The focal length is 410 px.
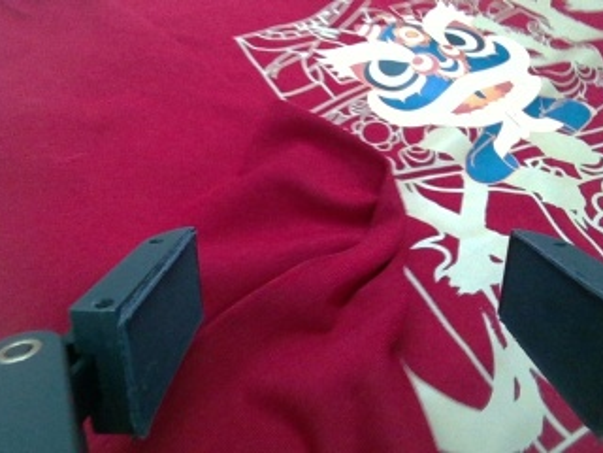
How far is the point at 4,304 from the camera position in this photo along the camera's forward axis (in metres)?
0.141

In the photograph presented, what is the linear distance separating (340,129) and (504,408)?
0.374 ft

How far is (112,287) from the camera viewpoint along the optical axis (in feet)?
0.239

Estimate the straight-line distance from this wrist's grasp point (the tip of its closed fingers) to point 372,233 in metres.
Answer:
0.041

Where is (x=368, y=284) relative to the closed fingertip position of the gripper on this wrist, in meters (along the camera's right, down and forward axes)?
(0.009, 0.018, 0.028)

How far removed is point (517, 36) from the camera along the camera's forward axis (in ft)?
0.744

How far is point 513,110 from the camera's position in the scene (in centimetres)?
19.3

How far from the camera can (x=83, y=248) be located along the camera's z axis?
0.152 m

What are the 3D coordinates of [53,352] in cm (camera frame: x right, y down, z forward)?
(-3.8, 1.9, 6.3)

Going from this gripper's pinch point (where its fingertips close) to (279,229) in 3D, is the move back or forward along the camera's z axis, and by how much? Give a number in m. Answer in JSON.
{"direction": "forward", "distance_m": 0.040}

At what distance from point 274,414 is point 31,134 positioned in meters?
0.162

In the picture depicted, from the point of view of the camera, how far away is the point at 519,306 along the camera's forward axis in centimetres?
8.9

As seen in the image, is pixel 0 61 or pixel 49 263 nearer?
pixel 49 263

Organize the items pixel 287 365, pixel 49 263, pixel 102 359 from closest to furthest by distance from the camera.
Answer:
pixel 102 359, pixel 287 365, pixel 49 263

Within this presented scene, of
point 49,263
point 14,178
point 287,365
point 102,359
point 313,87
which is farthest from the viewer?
point 313,87

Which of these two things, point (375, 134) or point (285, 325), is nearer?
point (285, 325)

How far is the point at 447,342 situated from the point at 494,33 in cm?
18.9

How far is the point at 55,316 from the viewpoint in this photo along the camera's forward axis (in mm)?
135

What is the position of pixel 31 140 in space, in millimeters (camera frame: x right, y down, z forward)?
(-119, -38, 183)

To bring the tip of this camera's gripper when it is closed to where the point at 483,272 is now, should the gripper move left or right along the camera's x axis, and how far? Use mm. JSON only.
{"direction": "right", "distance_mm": 51}

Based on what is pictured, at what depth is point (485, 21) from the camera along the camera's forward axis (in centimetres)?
23.5

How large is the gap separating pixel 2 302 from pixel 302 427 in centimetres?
10.9

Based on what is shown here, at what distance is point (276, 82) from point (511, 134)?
11.6cm

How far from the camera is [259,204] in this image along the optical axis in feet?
0.509

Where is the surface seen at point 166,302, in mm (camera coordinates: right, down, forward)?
(-26, 15, 81)

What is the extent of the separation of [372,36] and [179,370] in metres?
0.197
